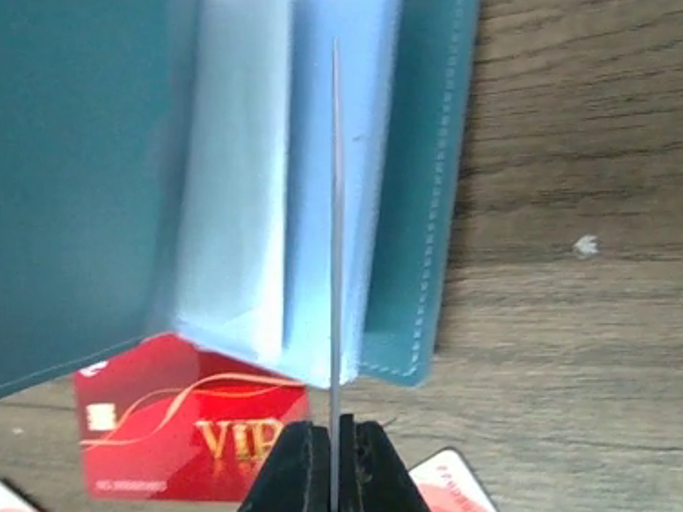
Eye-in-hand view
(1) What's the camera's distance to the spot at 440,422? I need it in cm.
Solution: 19.0
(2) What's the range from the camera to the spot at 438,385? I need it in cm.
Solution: 19.0
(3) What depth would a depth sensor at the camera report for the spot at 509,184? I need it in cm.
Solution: 17.9
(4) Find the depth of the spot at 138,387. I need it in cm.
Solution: 22.7
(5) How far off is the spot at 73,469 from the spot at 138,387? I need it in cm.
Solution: 4.1
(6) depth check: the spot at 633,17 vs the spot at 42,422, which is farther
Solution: spot at 42,422
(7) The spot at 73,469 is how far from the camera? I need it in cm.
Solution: 24.0
